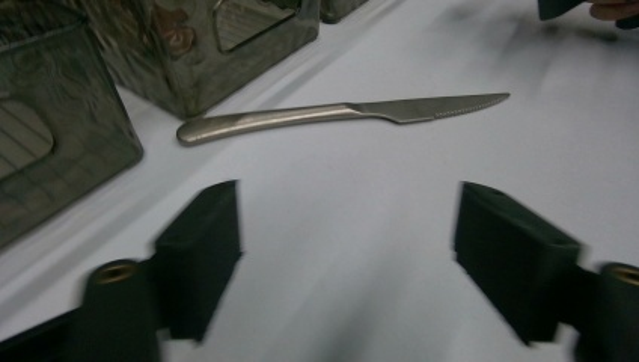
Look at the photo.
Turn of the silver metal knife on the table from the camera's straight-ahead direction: 74 degrees
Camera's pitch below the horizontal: 50 degrees
